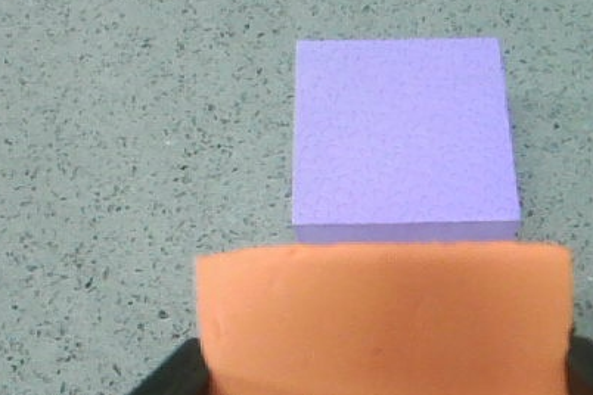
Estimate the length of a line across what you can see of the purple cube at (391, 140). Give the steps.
Physical size ≈ 5.9 cm
Edges: (295, 142), (509, 138)
Size in pixels = √((509 - 295)² + (142 - 138)²) = 214 px
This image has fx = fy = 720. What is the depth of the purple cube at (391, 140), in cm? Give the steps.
Distance from the camera = focal length · physical size / size in pixels = 720 · 5.9 / 214 = 19.9 cm
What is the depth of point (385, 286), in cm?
10.7
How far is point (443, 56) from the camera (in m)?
0.212
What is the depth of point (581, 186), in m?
0.261
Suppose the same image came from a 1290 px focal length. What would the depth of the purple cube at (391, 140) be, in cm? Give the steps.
Distance from the camera = focal length · physical size / size in pixels = 1290 · 5.9 / 214 = 35.6 cm
